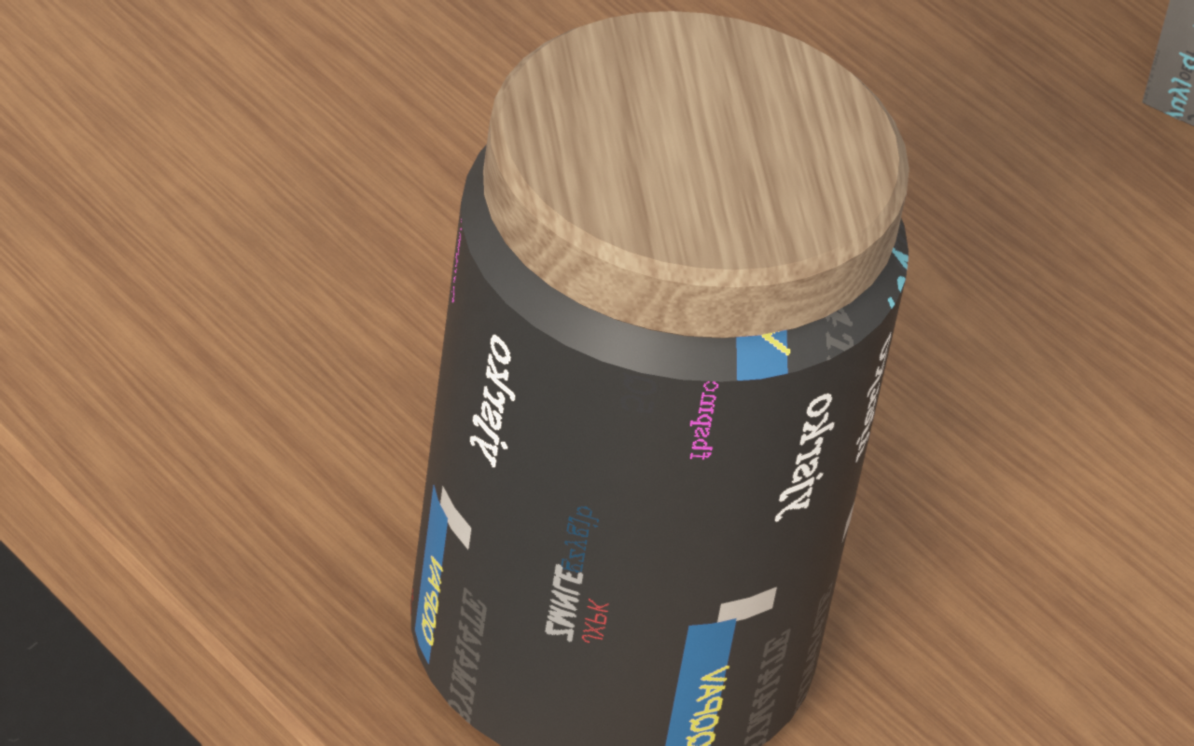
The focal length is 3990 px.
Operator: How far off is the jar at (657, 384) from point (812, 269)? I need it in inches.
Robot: 1.3 inches.
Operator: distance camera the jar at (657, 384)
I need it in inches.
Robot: 25.6 inches.
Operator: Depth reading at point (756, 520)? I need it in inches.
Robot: 26.7 inches.
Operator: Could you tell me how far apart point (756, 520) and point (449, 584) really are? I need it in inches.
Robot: 2.5 inches.
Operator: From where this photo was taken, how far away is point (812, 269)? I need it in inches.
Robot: 25.4 inches.
